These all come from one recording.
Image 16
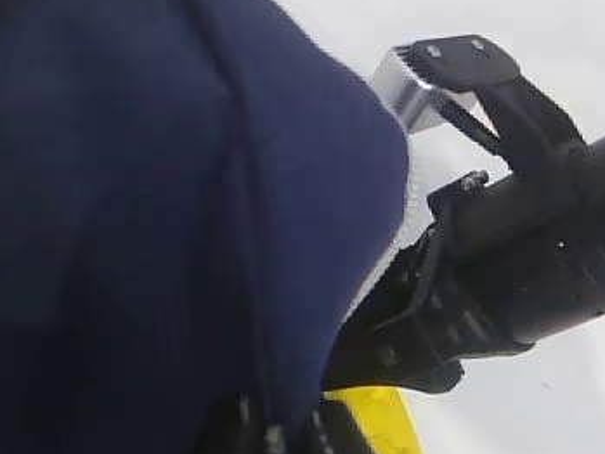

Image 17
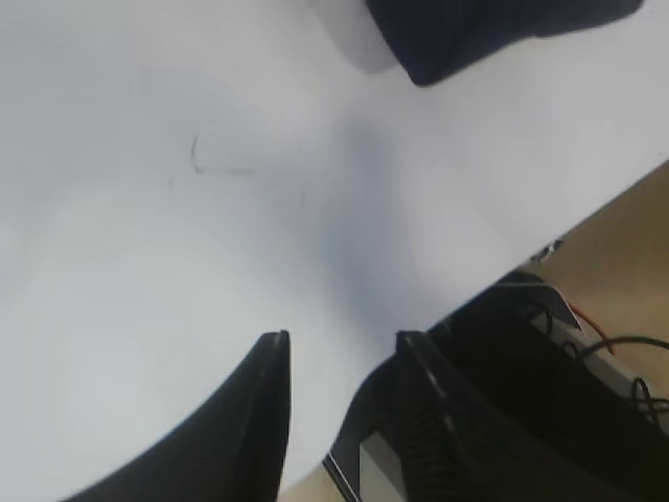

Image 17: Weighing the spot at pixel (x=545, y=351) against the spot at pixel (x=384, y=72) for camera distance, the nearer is the spot at pixel (x=384, y=72).
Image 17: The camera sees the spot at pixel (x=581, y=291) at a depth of 1183 mm.
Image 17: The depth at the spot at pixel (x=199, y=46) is 304 mm.
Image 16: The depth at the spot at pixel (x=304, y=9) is 504 mm.
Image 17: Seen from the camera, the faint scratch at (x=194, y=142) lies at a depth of 303 mm.
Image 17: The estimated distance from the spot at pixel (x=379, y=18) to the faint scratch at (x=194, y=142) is 136 mm.
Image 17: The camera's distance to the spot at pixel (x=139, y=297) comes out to 296 mm.
